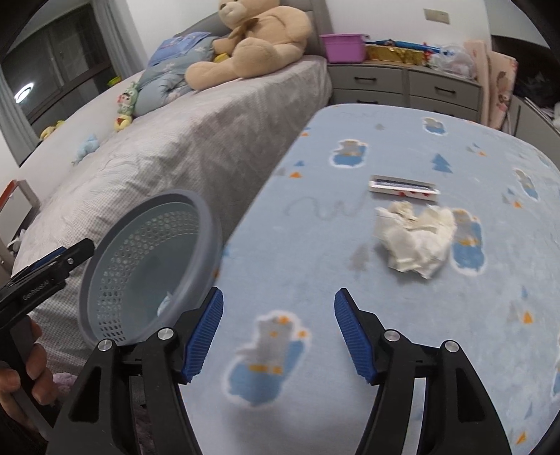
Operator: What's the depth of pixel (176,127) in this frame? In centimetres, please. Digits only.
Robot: 47.4
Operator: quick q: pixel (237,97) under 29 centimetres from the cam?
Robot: No
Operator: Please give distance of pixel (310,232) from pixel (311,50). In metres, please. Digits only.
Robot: 1.392
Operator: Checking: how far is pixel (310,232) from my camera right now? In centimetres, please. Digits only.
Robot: 23.0
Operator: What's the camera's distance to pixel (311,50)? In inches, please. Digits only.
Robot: 41.0
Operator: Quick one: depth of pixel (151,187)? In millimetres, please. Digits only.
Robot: 418
